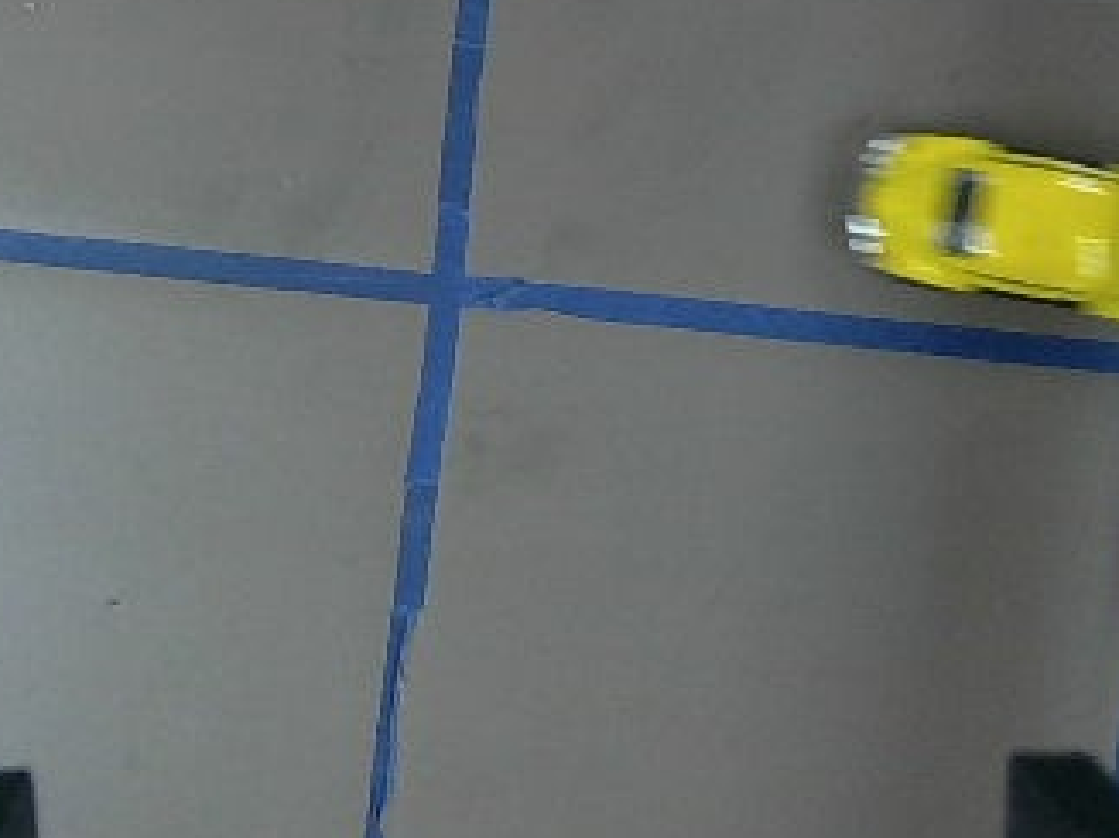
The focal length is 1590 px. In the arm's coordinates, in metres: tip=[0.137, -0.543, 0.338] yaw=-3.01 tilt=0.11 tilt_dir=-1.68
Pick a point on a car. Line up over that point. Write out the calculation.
Car: pixel (959, 213)
Spot straight below the gripper: (408, 402)
Offset right in the picture ≈ 0.169 m
Offset up in the picture ≈ 0.056 m
Picture right, in the arm's axes = (cos(yaw), sin(yaw)) = (cos(-3.01), sin(-3.01)) = (-0.991, -0.131)
Picture up, in the arm's axes = (-sin(yaw), cos(yaw)) = (0.131, -0.991)
Move = offset right × picture right + offset up × picture up = 0.169 × (-0.991, -0.131) + 0.056 × (0.131, -0.991) = (-0.160, -0.078) m
Goal = tip + move = (0.137, -0.543) + (-0.160, -0.078) = (-0.023, -0.621) m
Length of the move = √((-0.160)² + (-0.078)²) = 0.178 m
Lined up before moving (within 0.02 m)? 0.178 ≥ 0.02, so no
